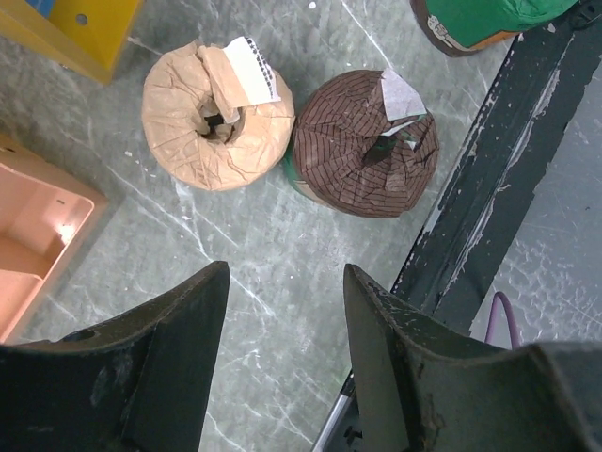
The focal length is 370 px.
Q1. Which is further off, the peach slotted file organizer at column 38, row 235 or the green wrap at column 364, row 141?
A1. the peach slotted file organizer

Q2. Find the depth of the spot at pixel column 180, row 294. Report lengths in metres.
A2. ~0.113 m

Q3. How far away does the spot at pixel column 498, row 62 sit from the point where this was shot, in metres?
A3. ~0.423 m

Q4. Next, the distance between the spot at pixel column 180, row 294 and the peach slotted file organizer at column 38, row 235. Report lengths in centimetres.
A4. ~32.5 cm

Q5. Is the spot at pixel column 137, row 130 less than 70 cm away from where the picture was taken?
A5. yes

